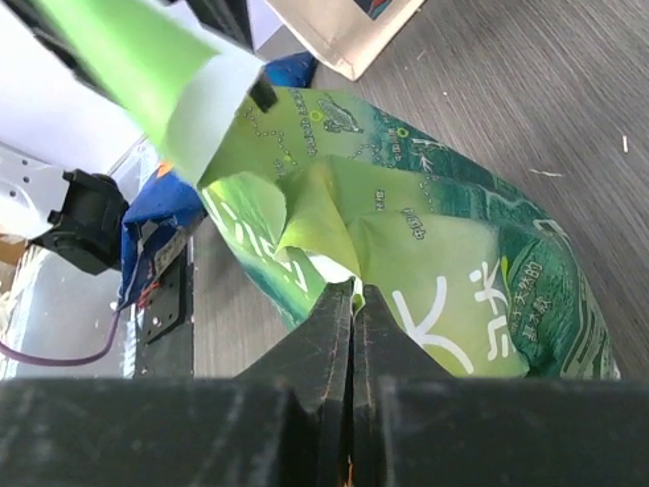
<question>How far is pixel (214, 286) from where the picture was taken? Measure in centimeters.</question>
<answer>54.8 cm</answer>
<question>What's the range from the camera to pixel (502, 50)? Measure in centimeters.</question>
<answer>38.4 cm</answer>
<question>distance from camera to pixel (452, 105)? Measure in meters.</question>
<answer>0.402 m</answer>
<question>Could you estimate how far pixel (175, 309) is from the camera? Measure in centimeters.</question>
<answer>57.0 cm</answer>
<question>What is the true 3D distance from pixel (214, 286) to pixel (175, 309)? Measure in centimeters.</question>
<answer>5.7 cm</answer>
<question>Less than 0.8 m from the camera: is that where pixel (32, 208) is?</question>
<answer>yes</answer>
